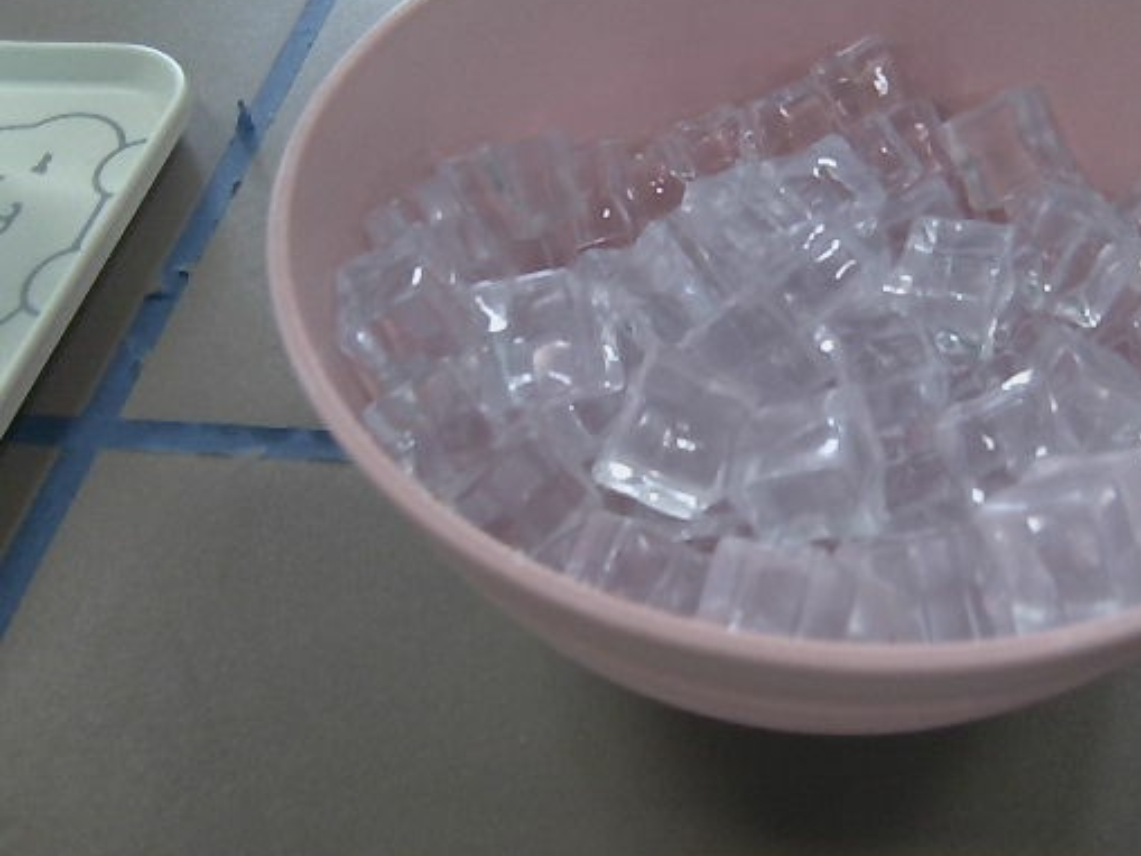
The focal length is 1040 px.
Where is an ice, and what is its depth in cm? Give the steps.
Location: (1003, 144)
Endpoints: (958, 174), (1056, 130)
Apparent span = sqrt((1056 - 958)^2 + (174 - 130)^2) = 107 px
True span ≈ 2.4 cm
Distance = focal length * true span / apparent span = 1040 * 2.4 / 107 = 23.3 cm
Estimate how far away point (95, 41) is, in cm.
38.2
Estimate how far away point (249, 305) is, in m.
0.301
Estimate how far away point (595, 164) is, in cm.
25.0
